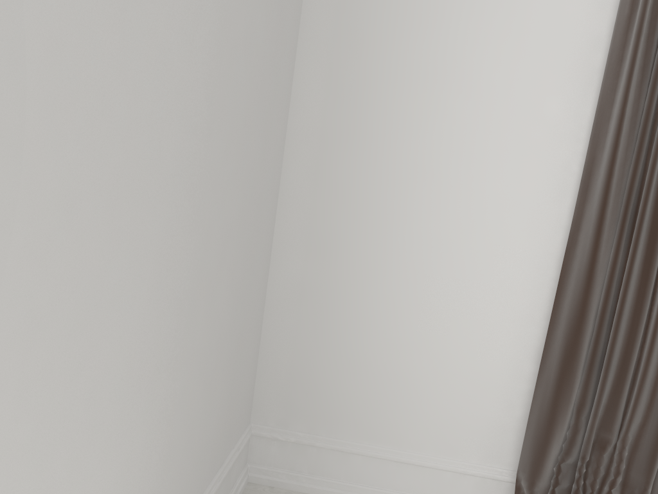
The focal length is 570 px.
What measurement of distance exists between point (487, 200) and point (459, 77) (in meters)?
0.42

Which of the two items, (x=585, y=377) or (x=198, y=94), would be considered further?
(x=585, y=377)

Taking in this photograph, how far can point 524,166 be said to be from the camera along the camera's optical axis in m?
1.89

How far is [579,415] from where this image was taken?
1820mm

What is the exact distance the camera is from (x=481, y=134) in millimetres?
1896

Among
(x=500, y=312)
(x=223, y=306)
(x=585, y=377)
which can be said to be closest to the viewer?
(x=223, y=306)

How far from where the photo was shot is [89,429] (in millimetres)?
868

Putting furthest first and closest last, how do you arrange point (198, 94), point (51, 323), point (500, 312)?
point (500, 312) > point (198, 94) > point (51, 323)

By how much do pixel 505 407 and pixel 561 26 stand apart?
1275 millimetres

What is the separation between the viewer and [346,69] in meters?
1.93

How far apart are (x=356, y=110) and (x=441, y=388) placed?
3.28 feet

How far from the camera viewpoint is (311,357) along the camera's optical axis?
2026 mm

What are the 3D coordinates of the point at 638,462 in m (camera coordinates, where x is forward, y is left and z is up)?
(1.80, -0.98, -0.68)

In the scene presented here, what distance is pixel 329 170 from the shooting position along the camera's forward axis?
6.45 feet

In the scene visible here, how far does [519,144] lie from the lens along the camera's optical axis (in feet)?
6.18

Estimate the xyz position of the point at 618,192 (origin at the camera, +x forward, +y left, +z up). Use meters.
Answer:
(1.76, -0.89, 0.17)

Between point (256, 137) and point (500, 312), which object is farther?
point (500, 312)

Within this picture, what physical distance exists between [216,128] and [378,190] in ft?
2.70

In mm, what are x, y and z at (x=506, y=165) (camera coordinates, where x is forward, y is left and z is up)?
(1894, -589, 270)

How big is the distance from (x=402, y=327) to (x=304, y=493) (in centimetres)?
70

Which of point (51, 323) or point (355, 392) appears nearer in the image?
point (51, 323)

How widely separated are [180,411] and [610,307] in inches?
51.9

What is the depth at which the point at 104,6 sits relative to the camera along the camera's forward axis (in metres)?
0.74
